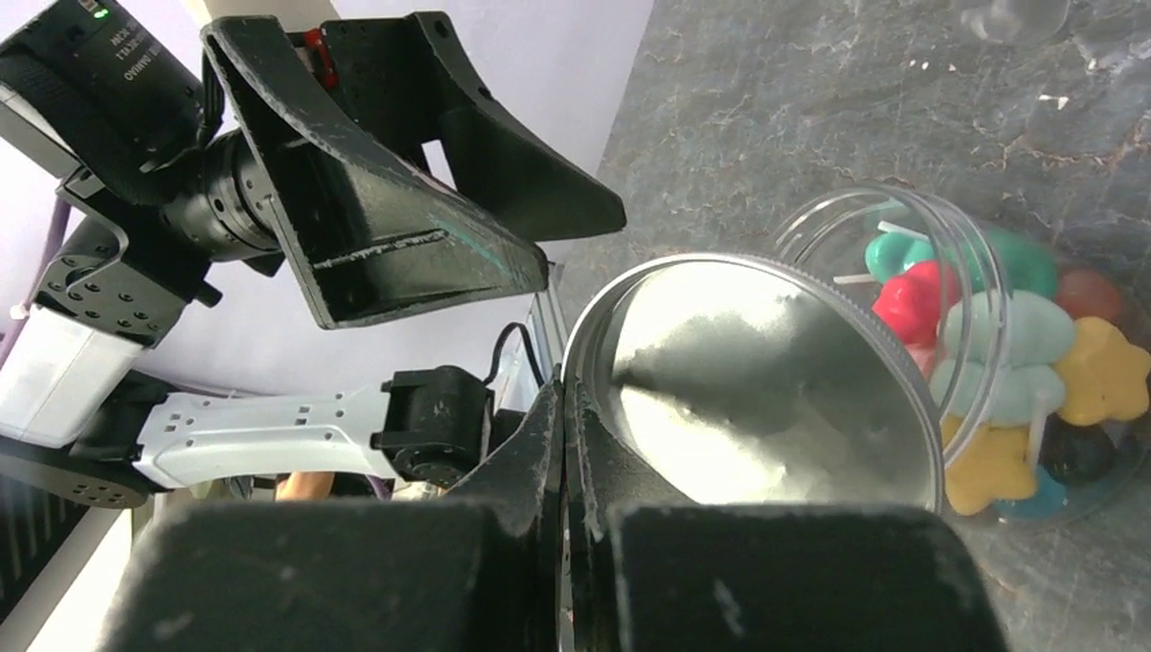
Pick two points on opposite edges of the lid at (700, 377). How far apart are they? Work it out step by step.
Real span ≈ 7.9 cm
Edge pixels: (563, 373), (924, 385)
Span in the image = sqrt((924 - 563)^2 + (385 - 373)^2) = 361 px
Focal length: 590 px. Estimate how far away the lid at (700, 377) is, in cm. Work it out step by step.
Depth = focal length * real span / span in the image = 590 * 7.9 / 361 = 12.9 cm
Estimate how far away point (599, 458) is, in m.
0.094
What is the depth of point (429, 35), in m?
0.236
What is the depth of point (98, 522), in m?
4.277
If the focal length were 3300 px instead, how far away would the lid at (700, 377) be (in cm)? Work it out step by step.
Depth = focal length * real span / span in the image = 3300 * 7.9 / 361 = 72.2 cm
